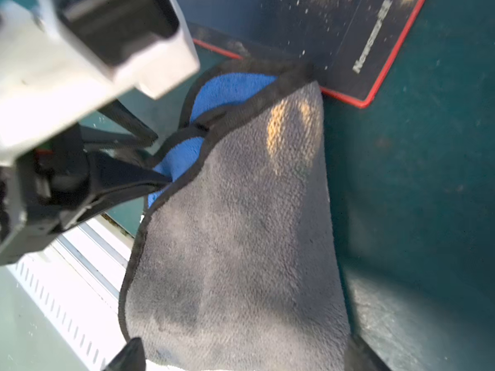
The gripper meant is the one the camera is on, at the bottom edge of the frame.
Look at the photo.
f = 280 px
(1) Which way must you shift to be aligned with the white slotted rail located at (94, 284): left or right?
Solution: left
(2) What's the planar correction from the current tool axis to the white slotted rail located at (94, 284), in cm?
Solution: 14.1 to the left, 9.9 down
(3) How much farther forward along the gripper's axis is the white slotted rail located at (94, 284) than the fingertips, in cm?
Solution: 14.5
